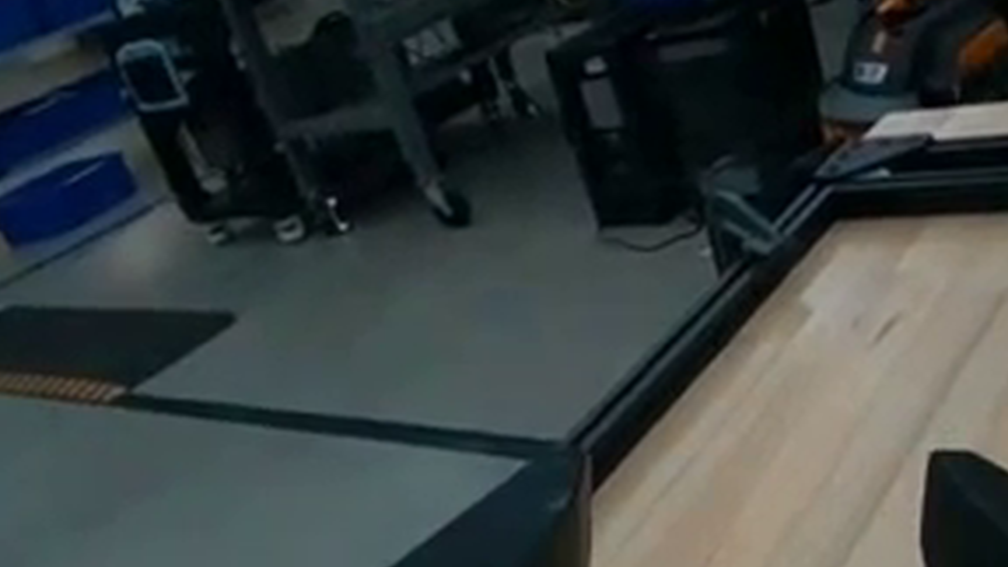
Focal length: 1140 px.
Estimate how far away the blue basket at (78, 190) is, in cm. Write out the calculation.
Actual size ≈ 55.0 cm
Edges: (1, 230), (129, 166)
Apparent size = √((129 - 1)² + (230 - 166)²) = 143 px
Depth = focal length · actual size / apparent size = 1140 · 55.0 / 143 = 438.5 cm
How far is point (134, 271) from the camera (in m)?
4.184
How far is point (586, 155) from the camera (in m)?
3.243
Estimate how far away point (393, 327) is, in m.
3.002
